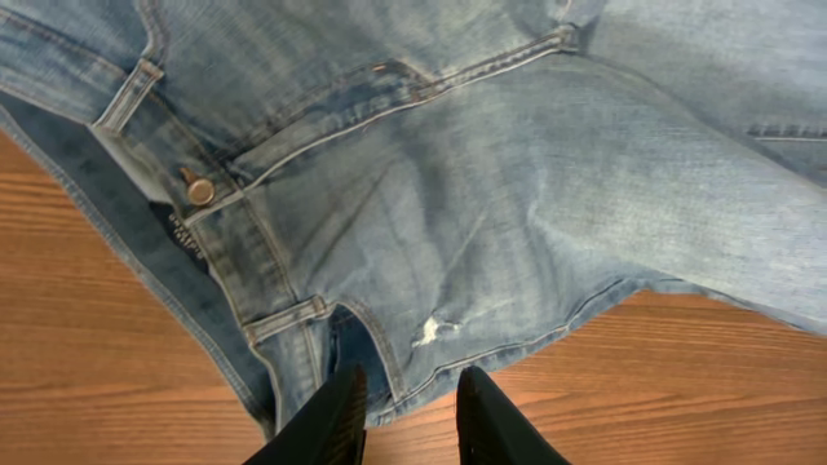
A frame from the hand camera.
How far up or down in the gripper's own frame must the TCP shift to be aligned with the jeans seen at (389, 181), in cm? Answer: down by 2.1 cm
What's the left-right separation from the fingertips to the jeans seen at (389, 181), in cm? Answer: left by 1.7 cm
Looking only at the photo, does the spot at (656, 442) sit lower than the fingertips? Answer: yes
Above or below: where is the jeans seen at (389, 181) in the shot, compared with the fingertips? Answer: above
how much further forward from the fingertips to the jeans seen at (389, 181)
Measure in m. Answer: 0.200 m
